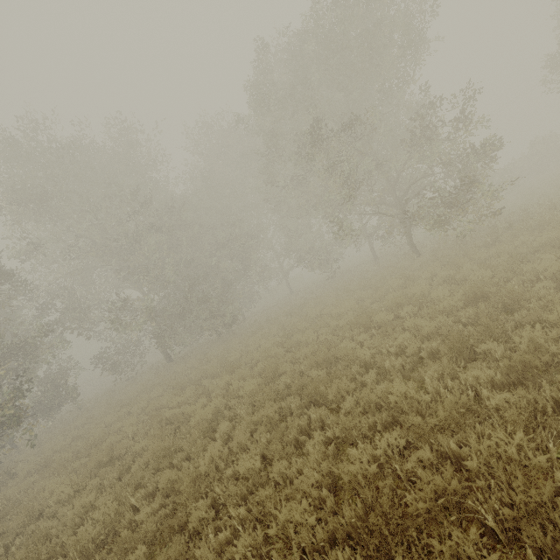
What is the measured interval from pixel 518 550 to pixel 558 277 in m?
6.12

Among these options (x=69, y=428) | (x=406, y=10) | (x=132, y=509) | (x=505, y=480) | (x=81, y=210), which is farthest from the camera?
(x=81, y=210)

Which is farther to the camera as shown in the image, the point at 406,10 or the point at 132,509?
the point at 406,10

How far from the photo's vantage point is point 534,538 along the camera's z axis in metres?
2.33

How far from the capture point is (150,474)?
6578 mm

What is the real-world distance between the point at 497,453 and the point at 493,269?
23.0ft

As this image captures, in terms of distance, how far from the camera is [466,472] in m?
3.37

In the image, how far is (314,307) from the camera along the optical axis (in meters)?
17.0

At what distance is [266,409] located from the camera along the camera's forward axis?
664 centimetres

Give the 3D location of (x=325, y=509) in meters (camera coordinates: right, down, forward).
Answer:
(0.57, 2.86, 3.49)

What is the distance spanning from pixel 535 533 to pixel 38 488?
12953mm

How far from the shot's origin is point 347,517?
10.3 feet

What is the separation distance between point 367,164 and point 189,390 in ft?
42.0

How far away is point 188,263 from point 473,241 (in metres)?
17.3

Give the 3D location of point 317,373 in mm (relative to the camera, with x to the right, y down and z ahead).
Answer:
(958, 2401, 7215)

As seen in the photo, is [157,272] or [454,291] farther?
[157,272]

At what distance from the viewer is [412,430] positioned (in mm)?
3938

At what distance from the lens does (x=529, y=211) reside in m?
12.6

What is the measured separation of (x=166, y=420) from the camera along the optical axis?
377 inches

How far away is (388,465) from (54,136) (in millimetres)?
24129

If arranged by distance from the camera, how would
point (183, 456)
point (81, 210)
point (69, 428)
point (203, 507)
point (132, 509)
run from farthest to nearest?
point (81, 210)
point (69, 428)
point (183, 456)
point (132, 509)
point (203, 507)

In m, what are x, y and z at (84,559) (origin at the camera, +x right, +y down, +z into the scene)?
(-3.31, 4.74, 4.75)
